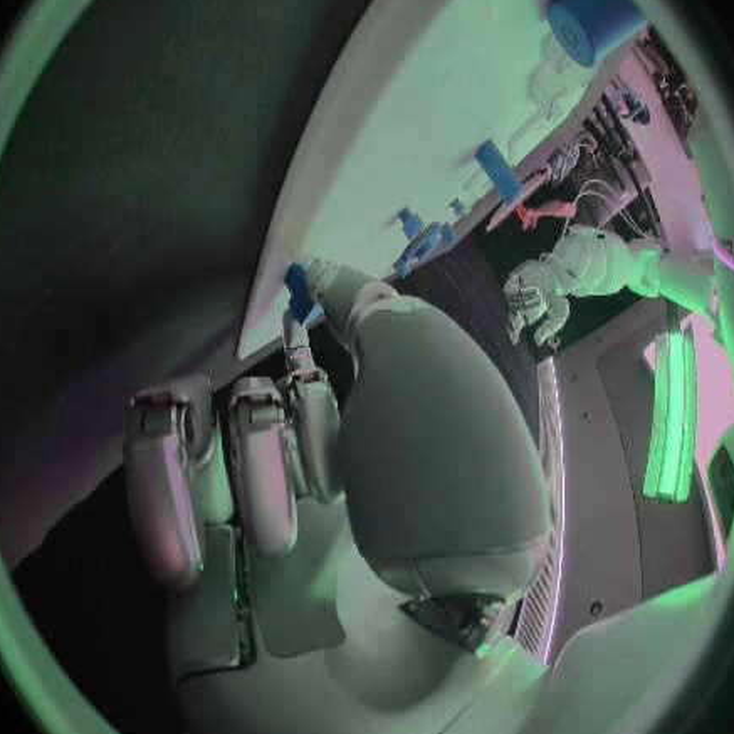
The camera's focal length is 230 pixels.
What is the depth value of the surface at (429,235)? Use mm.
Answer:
253
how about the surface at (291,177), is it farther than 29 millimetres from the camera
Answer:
yep
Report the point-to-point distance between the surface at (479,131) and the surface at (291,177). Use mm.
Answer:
106
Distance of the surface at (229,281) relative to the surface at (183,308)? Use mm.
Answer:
25
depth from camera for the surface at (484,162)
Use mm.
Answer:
111
